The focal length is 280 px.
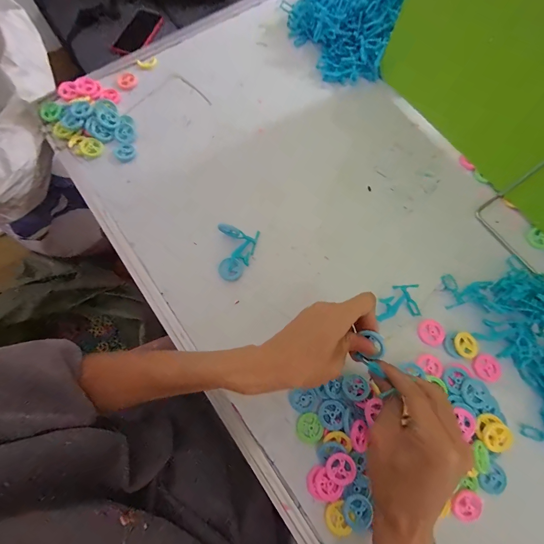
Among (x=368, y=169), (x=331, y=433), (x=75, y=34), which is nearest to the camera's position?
(x=331, y=433)

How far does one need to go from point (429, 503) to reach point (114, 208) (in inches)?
17.90

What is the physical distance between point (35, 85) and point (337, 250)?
52.9 centimetres

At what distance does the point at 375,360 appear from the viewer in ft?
0.875

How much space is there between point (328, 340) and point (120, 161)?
0.379 m

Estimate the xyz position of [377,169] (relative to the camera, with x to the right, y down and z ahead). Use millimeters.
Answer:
(152, -148, 409)

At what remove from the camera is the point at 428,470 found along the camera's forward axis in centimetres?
20.6

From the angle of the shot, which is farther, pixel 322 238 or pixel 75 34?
pixel 75 34

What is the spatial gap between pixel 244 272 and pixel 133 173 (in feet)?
0.713

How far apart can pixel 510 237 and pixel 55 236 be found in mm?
826

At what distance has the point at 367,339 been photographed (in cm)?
26.9

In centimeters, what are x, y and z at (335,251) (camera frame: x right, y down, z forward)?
(8.4, -2.7, 37.1)

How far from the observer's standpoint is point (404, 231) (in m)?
0.381

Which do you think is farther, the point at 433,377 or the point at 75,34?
the point at 75,34

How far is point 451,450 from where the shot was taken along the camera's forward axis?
0.196 m

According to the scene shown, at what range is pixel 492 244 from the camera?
0.372 m

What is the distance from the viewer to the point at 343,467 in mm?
287

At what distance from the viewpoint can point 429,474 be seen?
0.674 feet

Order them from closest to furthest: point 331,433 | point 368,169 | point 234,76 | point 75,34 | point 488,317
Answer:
1. point 331,433
2. point 488,317
3. point 368,169
4. point 234,76
5. point 75,34

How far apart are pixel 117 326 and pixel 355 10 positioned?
75.2cm

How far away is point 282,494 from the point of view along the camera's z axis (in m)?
0.295

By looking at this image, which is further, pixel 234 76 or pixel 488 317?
pixel 234 76

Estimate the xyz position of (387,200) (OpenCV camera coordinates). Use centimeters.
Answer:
(16.2, -10.0, 39.4)
